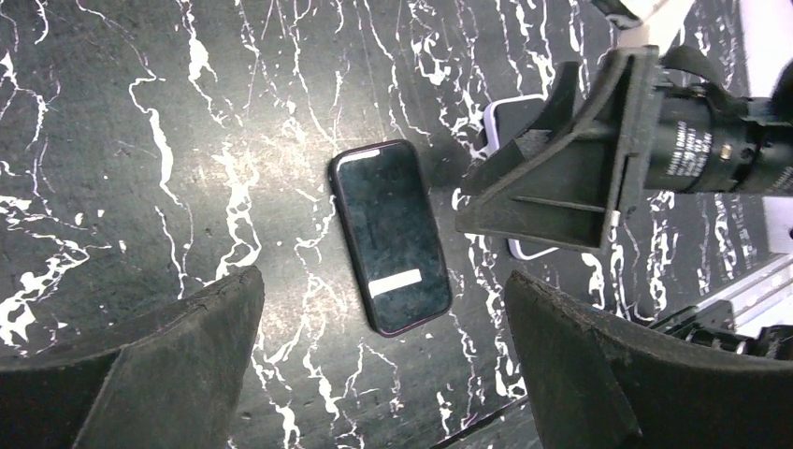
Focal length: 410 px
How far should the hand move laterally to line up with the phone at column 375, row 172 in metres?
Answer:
0.009 m left.
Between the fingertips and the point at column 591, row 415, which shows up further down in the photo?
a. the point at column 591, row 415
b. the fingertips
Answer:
a. the point at column 591, row 415
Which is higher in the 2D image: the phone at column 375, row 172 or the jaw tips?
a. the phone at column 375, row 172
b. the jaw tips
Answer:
a. the phone at column 375, row 172
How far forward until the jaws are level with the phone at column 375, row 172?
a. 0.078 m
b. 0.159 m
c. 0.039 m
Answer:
b. 0.159 m
